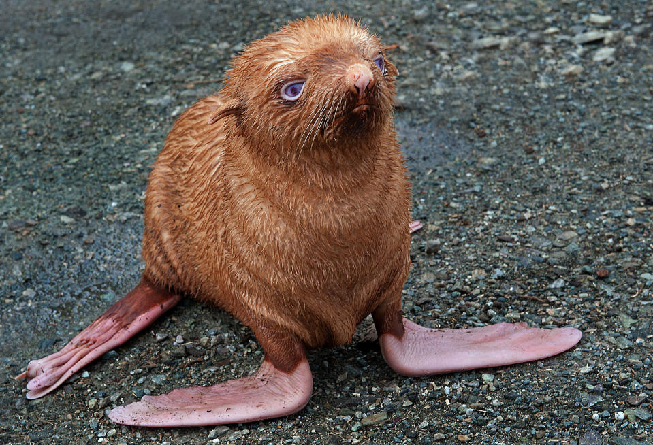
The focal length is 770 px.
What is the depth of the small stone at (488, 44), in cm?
684.0
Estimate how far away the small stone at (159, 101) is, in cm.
657.4
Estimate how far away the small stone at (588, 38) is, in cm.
672.7
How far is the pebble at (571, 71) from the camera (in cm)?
636.7
